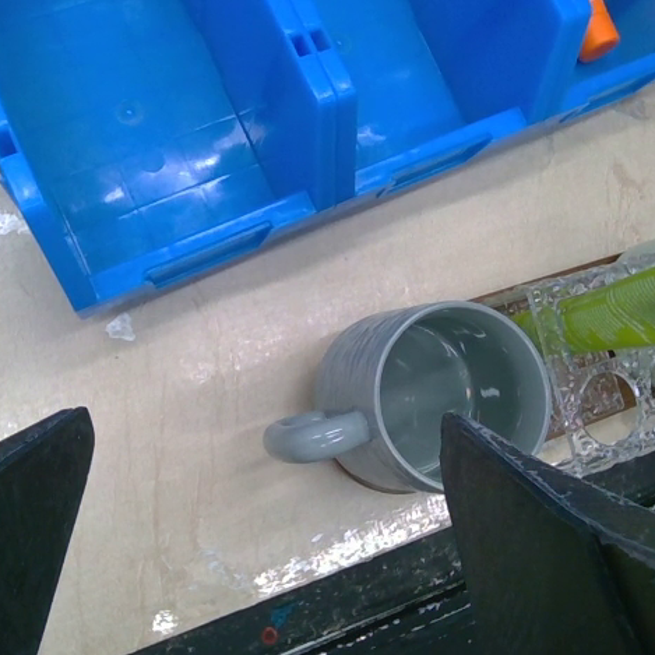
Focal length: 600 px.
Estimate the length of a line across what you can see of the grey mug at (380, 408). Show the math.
Real span ~ 13.8 cm
Edge pixels: (266, 430), (547, 376)
Span in the image = sqrt((547 - 266)**2 + (430 - 376)**2) = 286 px
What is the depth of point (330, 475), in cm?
37.5
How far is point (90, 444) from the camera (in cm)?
14.9
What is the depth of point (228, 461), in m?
0.36
